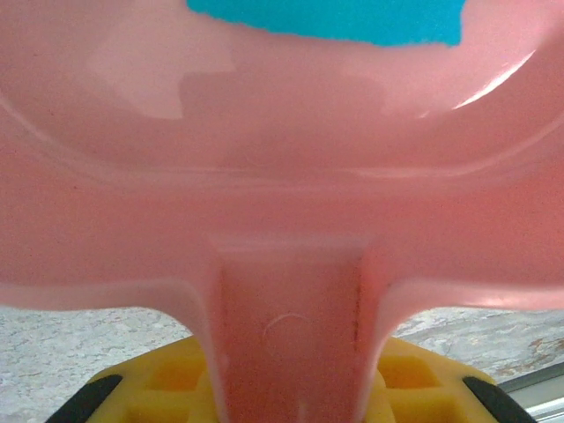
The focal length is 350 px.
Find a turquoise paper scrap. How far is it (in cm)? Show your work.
Pixel: (326, 18)
Opposite edges: (232, 23), (462, 23)
Size in pixels = 462 − 232 = 230 px
True size ≈ 4.5 cm
Depth = focal length × true size / size in pixels = 350 × 4.5 / 230 = 6.8 cm
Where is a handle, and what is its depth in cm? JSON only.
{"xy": [291, 327], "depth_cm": 5.5}
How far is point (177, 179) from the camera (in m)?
0.073
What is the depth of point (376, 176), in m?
0.073
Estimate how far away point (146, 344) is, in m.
0.132
